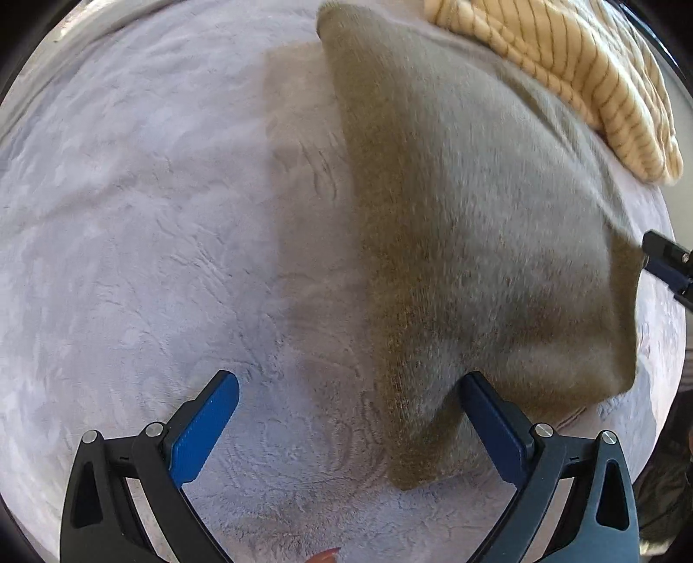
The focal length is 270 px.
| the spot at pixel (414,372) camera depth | 0.100 meters. |
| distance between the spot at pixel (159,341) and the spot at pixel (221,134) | 0.112 meters. |
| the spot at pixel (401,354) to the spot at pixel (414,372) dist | 0.009 meters. |
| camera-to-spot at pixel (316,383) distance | 0.108 meters. |
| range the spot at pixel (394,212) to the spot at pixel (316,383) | 0.078 meters. |
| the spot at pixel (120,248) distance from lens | 0.101 meters. |
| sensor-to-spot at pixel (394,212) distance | 0.104 meters. |
